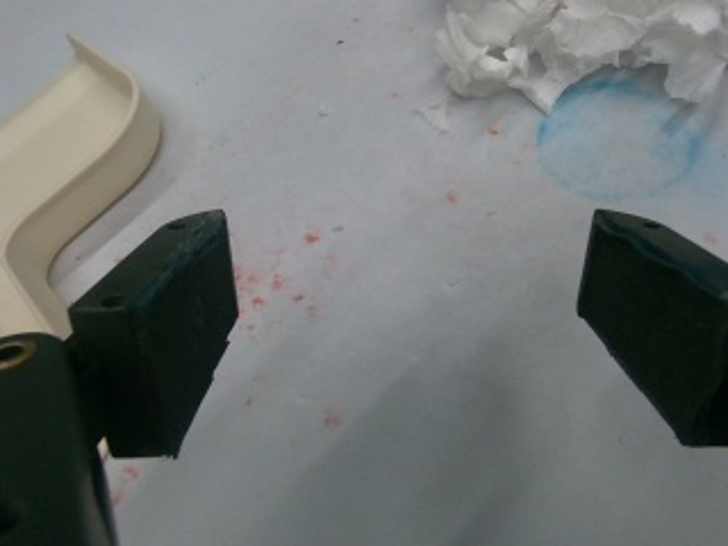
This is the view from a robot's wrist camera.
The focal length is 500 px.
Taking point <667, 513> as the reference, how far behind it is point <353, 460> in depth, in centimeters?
roughly 2 centimetres
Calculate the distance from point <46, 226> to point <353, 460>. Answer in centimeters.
roughly 13 centimetres
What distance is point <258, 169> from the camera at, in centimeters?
roughly 18 centimetres
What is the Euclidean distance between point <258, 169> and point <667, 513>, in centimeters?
roughly 16 centimetres
